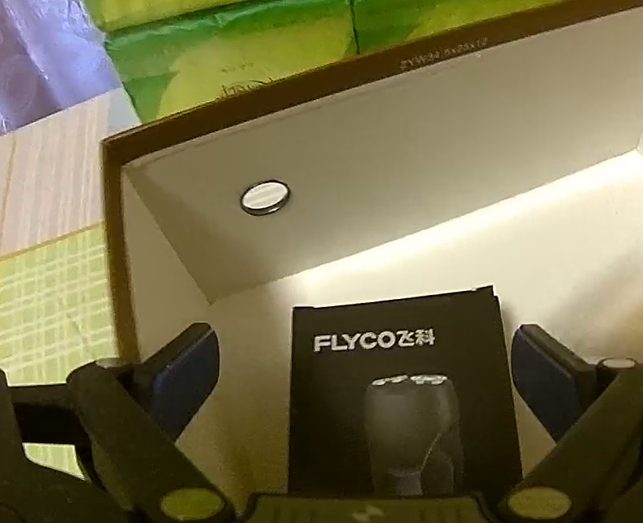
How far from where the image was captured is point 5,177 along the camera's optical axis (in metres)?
0.361

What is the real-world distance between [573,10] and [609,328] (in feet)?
0.463

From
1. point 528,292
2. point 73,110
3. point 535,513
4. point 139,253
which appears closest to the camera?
point 535,513

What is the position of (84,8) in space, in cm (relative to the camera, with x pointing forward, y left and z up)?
(26.3, 12.2, 12.3)

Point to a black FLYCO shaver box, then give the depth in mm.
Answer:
[401, 383], 206 mm

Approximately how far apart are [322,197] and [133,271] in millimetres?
95

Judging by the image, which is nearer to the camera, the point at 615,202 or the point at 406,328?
the point at 406,328

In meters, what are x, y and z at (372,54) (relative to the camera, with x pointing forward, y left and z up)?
(0.191, -0.017, 0.069)

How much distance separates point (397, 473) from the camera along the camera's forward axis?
0.624 feet

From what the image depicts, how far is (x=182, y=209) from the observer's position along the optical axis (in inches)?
8.80

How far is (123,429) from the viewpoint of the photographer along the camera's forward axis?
8.1 cm

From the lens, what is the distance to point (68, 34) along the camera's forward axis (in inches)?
45.79

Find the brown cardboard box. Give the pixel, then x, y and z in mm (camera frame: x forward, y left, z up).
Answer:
(451, 126), at (230, -52, 54)

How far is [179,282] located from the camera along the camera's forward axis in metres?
0.234

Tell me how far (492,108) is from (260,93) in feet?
0.319

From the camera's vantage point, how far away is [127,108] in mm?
376

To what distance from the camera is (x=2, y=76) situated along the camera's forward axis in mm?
1161

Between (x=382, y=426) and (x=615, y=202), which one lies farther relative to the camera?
(x=615, y=202)
